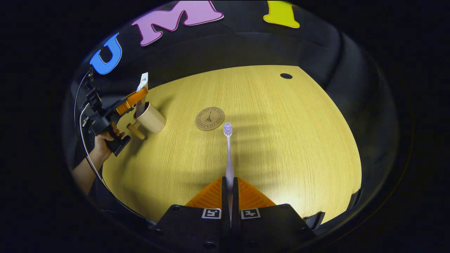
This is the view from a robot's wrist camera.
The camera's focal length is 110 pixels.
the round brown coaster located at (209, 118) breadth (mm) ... 87
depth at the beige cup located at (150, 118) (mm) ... 293
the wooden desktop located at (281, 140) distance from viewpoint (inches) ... 9.6
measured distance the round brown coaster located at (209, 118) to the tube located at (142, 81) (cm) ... 24.3
